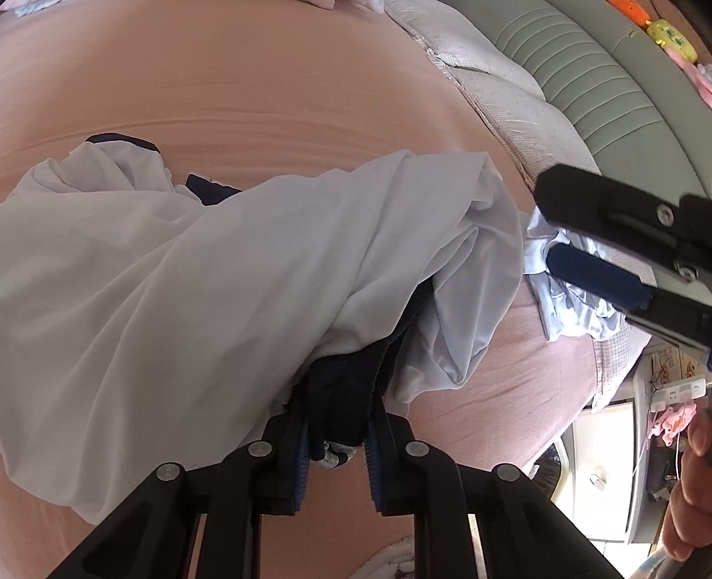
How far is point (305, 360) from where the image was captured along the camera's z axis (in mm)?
104

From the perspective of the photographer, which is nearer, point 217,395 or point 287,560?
point 217,395

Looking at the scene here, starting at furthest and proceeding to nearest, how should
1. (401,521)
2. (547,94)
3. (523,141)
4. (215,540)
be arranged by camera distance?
(547,94), (523,141), (401,521), (215,540)

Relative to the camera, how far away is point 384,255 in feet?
0.380

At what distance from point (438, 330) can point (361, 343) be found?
0.068 meters

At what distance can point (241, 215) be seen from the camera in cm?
10.5

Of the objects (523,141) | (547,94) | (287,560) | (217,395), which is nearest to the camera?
(217,395)

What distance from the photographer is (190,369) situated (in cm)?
8.4

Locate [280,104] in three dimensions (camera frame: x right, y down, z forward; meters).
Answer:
(-0.067, -0.175, 0.240)

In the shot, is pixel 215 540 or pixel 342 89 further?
pixel 342 89

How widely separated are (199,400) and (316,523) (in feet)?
0.366

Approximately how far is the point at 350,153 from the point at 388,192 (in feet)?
0.489

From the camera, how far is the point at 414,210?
0.125 meters

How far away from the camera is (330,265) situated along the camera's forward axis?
108mm

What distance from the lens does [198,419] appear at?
0.085 metres

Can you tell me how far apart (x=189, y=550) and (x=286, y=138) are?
0.863 ft

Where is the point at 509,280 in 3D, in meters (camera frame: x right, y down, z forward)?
(0.085, -0.006, 0.153)

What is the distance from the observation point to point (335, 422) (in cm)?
9.7

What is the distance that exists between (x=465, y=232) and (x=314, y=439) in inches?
4.40

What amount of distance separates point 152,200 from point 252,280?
2.54 inches

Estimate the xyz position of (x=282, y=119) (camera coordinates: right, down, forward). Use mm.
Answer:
(-62, -153, 233)

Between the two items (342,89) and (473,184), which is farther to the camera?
(342,89)

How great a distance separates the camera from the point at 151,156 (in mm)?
146
